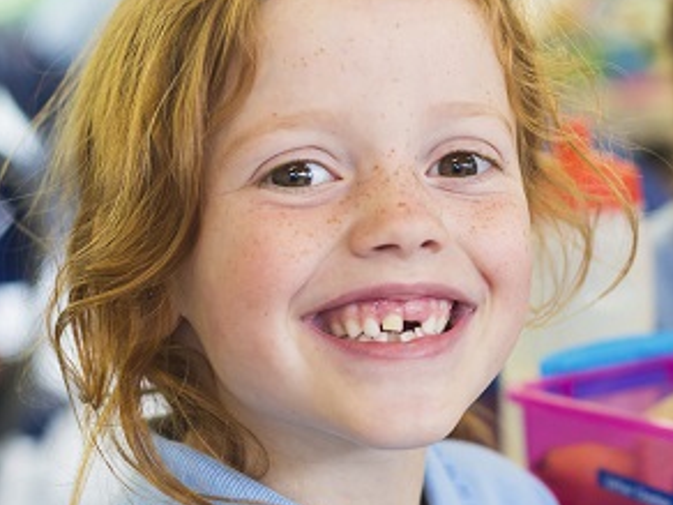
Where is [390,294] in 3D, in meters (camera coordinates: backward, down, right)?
(-0.89, 0.02, 0.03)

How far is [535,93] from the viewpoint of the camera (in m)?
1.03

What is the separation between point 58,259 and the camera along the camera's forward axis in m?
1.04

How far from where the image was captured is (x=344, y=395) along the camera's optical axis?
2.93 ft

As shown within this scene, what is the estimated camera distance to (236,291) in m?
0.90

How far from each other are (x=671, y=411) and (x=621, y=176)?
0.57ft

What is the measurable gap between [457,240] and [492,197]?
1.5 inches

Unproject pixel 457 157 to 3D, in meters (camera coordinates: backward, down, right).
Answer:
(-0.94, -0.05, 0.06)

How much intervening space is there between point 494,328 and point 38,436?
73.3 inches

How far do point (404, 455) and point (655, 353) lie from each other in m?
0.32

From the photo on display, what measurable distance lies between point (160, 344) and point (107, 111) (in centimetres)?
12

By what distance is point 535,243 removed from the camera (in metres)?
1.14

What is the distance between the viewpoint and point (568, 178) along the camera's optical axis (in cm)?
109

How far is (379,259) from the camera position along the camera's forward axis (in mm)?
891

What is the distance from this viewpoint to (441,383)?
906mm

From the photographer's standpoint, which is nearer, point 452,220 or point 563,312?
point 452,220

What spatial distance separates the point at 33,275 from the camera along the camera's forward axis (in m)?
1.63

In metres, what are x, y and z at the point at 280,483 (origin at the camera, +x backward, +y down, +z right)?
(-0.96, 0.12, -0.03)

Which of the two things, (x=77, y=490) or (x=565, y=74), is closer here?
(x=77, y=490)

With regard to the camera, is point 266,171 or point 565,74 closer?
point 266,171

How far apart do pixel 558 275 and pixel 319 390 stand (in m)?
0.36
